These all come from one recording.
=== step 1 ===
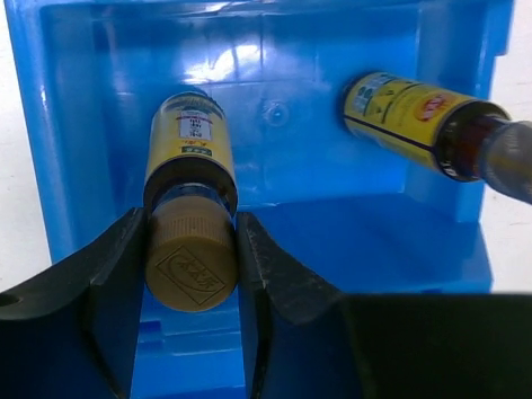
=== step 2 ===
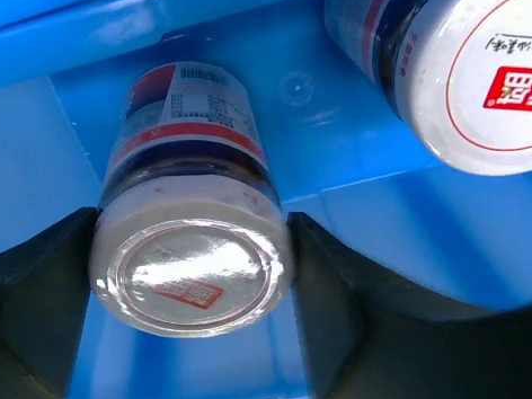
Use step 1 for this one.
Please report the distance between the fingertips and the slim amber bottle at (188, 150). The slim amber bottle at (188, 150) sits 31 mm from the gripper's fingertips.
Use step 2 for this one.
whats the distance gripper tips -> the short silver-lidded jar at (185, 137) The short silver-lidded jar at (185, 137) lies roughly 33 mm from the fingertips.
